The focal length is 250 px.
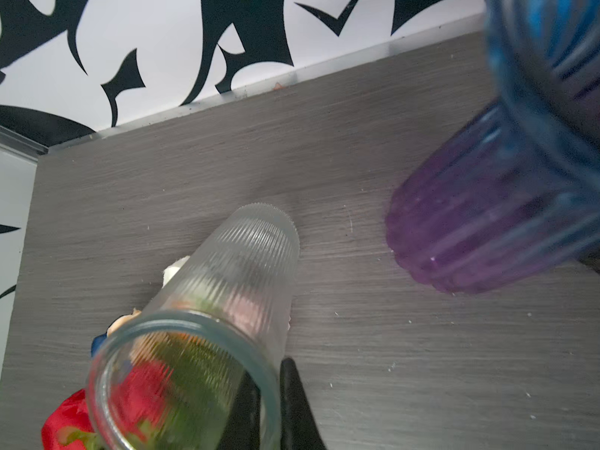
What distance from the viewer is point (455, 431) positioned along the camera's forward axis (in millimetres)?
225

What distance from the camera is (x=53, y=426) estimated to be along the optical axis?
0.189m

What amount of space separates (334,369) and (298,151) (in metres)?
0.228

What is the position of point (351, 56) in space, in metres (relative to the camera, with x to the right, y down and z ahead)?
(0.063, -0.202, 0.335)

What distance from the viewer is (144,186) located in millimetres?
355

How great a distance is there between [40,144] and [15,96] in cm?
14.0

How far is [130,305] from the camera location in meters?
0.316

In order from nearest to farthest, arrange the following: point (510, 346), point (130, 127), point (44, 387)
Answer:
point (510, 346), point (44, 387), point (130, 127)

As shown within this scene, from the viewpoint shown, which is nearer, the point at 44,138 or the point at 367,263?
the point at 367,263

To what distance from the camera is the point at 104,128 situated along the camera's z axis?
428 mm

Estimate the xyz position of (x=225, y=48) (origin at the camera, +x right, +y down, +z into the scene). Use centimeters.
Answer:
(-9.8, -21.5, 32.0)

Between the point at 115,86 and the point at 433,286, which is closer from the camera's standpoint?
the point at 433,286

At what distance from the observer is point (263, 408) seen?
0.070m

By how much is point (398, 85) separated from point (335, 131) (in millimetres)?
82

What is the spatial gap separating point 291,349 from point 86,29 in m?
0.419

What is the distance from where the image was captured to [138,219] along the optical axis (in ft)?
1.128

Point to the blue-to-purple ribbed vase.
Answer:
(491,233)

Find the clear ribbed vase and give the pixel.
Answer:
(237, 272)

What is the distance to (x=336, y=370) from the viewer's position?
0.251 metres
